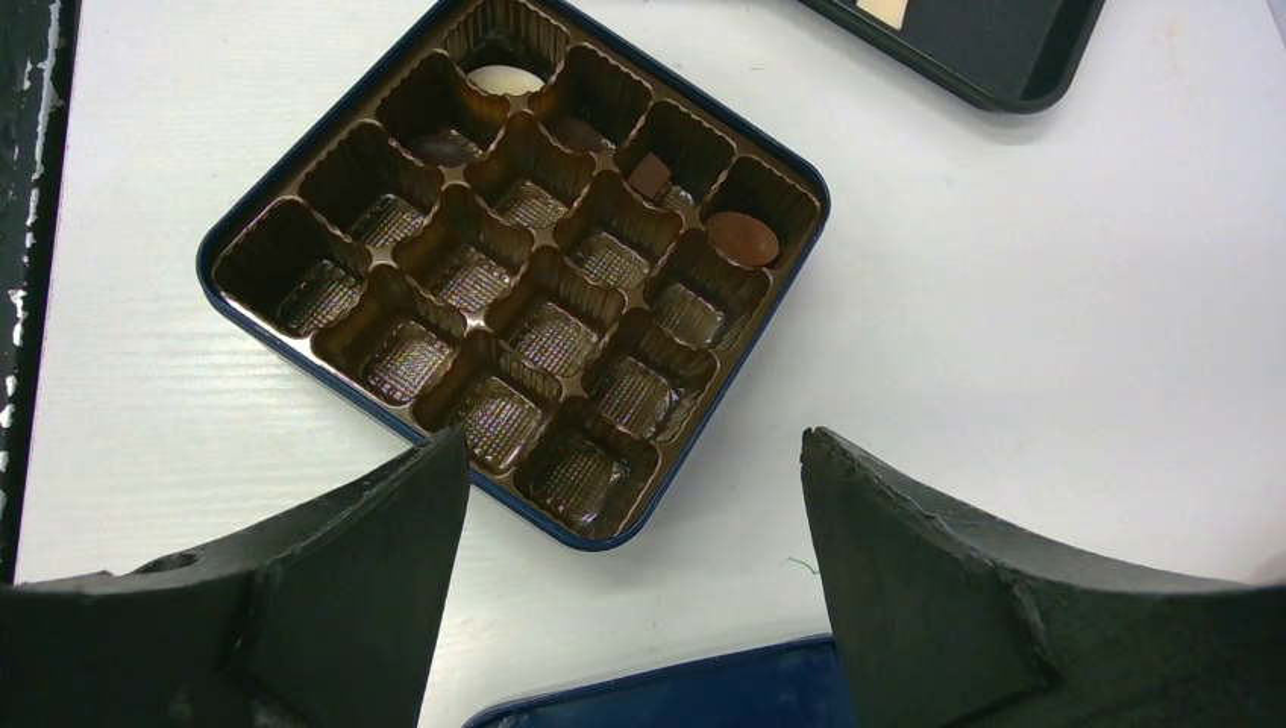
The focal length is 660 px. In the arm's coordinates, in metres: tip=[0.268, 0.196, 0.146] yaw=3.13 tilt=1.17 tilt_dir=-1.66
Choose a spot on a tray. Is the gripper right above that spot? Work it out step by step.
Tray: pixel (507, 299)
Spot straight below the gripper: (577, 490)
Error right in the picture ≈ -0.033 m
Error up in the picture ≈ 0.072 m
Picture right, in the arm's axes = (cos(yaw), sin(yaw)) = (cos(3.13), sin(3.13)) = (-1.000, 0.012)
Picture up, in the arm's axes = (-sin(yaw), cos(yaw)) = (-0.012, -1.000)
Move = error right * picture right + error up * picture up = -0.033 * (-1.000, 0.012) + 0.072 * (-0.012, -1.000) = (0.032, -0.072) m
Target = tip + move = (0.268, 0.196) + (0.032, -0.072) = (0.300, 0.124) m
Length of the move = sqrt(0.032^2 + (-0.072)^2) = 0.079 m
Lined up (within 0.02 m)? 0.079 >= 0.02, so no
